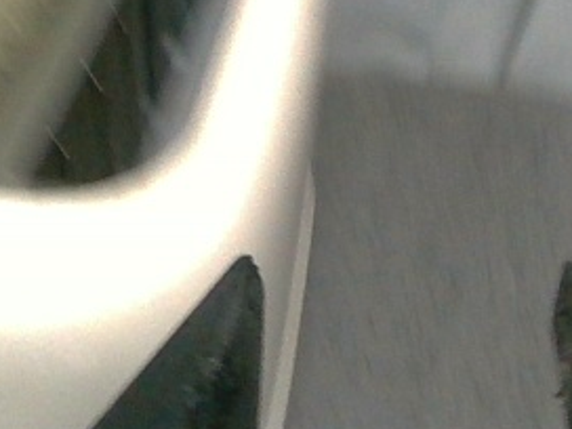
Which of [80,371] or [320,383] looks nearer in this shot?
[80,371]

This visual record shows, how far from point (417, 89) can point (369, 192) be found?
9.3 cm

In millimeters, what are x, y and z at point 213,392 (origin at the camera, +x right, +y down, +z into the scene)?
(-6, 16, 78)

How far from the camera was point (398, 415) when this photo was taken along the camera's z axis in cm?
33.4

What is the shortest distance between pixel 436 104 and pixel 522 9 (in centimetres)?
7.4

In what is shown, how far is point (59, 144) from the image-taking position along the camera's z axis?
7.81 inches

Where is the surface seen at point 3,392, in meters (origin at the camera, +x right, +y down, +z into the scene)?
(-0.058, 0.036, 0.180)

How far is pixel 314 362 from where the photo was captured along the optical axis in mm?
348

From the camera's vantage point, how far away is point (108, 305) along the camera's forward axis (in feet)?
0.55

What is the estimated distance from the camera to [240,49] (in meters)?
0.21

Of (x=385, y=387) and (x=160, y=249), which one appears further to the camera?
(x=385, y=387)

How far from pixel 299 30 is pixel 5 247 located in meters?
0.10

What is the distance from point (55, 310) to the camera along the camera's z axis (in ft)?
0.54

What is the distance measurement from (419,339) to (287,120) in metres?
0.18

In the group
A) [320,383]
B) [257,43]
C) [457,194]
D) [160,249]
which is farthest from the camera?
[457,194]

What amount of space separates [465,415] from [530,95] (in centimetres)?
20.9

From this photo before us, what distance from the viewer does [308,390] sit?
1.113 feet

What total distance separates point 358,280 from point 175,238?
21.8 cm

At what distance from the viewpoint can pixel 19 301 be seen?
0.540 ft

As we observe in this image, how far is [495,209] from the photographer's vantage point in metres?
0.42

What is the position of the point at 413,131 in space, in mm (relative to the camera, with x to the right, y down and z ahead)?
(70, -46, 458)

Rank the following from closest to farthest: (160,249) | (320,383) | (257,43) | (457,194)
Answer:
(160,249), (257,43), (320,383), (457,194)
